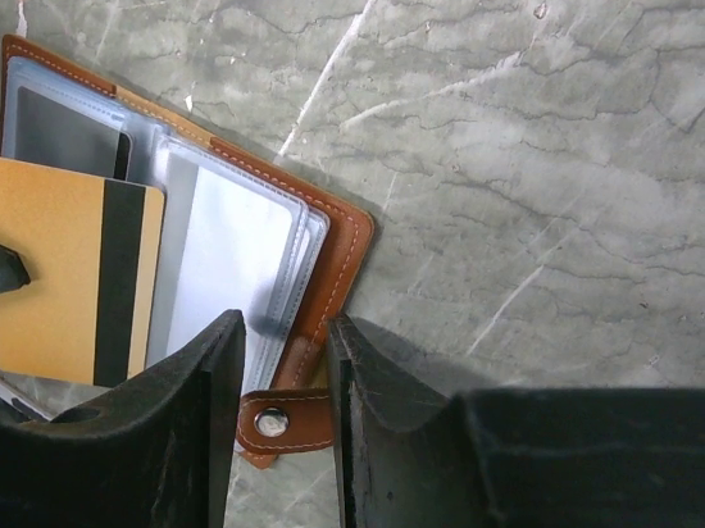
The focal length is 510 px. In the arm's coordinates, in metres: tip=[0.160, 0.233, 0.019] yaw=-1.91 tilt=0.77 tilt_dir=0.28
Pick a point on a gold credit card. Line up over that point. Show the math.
Gold credit card: pixel (85, 232)
Spot straight below the gripper: (295, 317)
Error right in the image ≈ -0.070 m
Error up in the image ≈ 0.021 m
Image right, in the arm's axes = (cos(yaw), sin(yaw)) = (cos(-1.91), sin(-1.91)) = (-0.333, -0.943)
Image up, in the arm's axes = (-sin(yaw), cos(yaw)) = (0.943, -0.333)
Move = error right * image right + error up * image up = -0.070 * (-0.333, -0.943) + 0.021 * (0.943, -0.333) = (0.043, 0.059) m
New position = tip + move = (0.160, 0.233) + (0.043, 0.059) = (0.203, 0.292) m
Length of the move = sqrt(0.043^2 + 0.059^2) = 0.073 m
Lined up before the move (within 0.02 m)? 0.073 >= 0.02, so no
